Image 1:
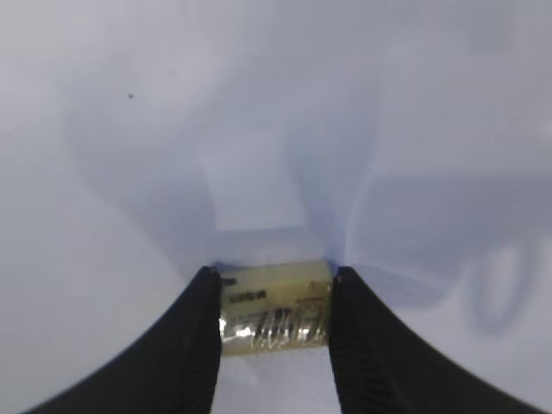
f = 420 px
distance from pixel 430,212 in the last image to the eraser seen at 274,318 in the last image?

Around 5.3 cm.

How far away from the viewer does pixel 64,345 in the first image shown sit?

Around 12.5 cm.

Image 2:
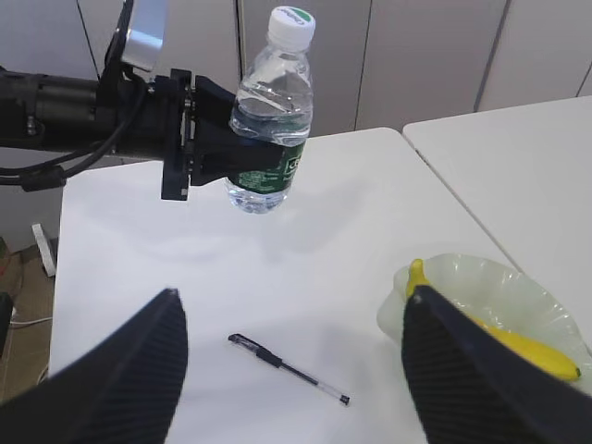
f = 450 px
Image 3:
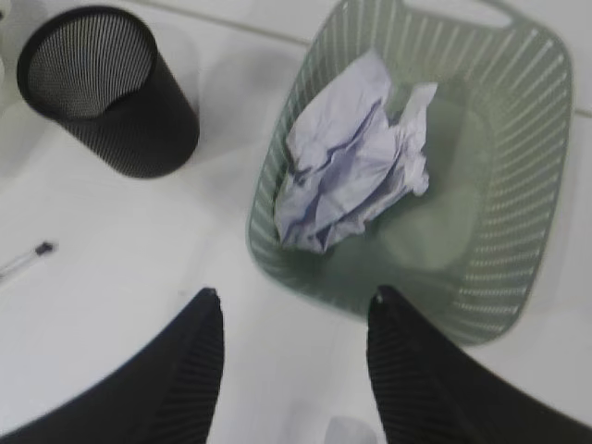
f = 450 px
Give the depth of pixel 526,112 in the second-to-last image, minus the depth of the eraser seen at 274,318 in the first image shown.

85.3 cm.

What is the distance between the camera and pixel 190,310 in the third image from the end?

Around 9.2 cm.

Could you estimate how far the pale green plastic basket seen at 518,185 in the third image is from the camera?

Around 29.9 cm.

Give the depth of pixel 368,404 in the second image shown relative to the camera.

Around 48.8 cm.

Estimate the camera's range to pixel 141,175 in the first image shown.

Around 11.2 cm.

